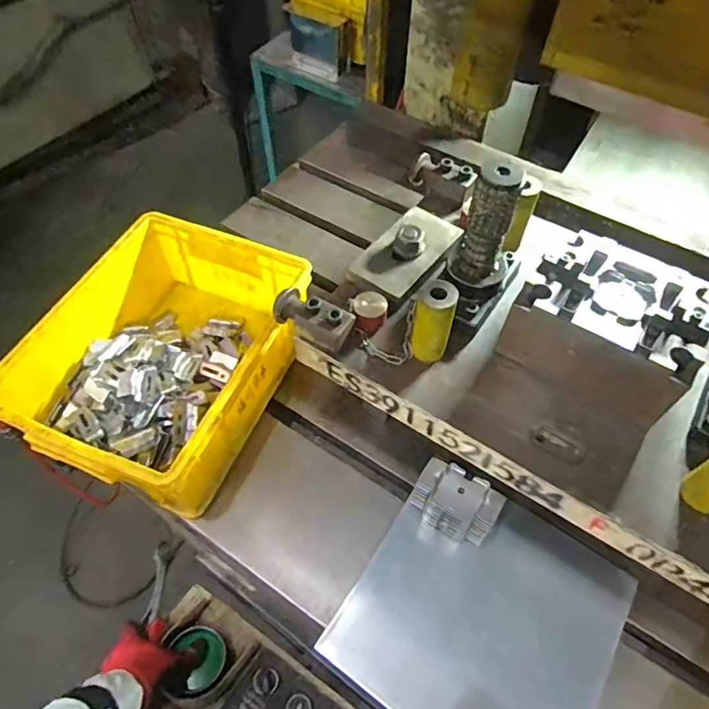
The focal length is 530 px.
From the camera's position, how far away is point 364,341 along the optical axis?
615mm

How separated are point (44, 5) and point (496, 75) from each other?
2.34 metres

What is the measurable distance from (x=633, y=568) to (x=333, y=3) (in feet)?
4.62

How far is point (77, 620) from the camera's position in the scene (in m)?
1.72

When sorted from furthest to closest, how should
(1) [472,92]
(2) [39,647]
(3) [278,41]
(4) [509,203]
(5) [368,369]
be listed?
(2) [39,647]
(3) [278,41]
(5) [368,369]
(4) [509,203]
(1) [472,92]

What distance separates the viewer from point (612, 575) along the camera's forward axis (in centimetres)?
58.4

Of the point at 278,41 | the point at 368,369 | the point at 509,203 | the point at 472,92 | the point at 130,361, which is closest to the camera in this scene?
the point at 472,92

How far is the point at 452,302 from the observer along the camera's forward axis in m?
0.54

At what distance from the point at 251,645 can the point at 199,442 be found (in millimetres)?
304

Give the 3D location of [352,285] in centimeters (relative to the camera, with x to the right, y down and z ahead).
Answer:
(-0.3, -8.8, 67.7)

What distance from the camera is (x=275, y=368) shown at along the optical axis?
71.2 centimetres

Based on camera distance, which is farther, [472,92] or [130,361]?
[130,361]

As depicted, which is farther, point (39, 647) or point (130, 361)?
point (39, 647)

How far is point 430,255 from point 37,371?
1.659ft

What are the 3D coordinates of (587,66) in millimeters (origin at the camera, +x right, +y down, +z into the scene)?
(139, -172, 318)

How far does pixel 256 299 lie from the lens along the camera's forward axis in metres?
0.76

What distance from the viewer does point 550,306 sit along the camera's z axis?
523 mm

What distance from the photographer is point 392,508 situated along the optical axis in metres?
0.64

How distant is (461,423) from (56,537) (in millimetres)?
1632

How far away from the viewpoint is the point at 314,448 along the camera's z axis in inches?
26.50

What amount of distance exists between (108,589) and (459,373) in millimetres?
1676

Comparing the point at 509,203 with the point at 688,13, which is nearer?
the point at 688,13

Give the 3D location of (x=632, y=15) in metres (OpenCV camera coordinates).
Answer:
(0.150, -0.183, 0.287)
